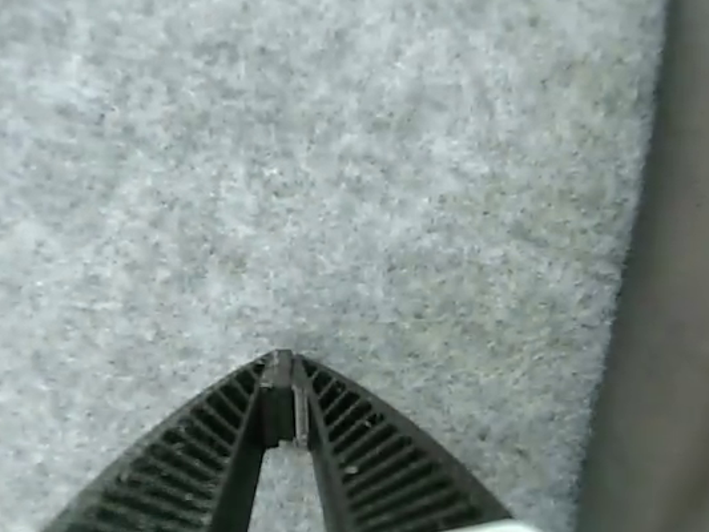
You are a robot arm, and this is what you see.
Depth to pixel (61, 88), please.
115 mm.
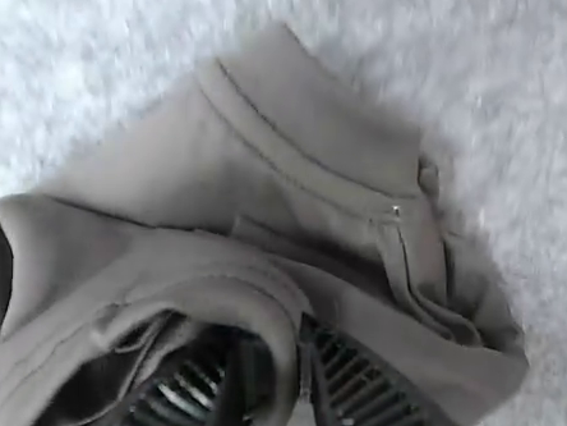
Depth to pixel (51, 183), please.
175 mm.
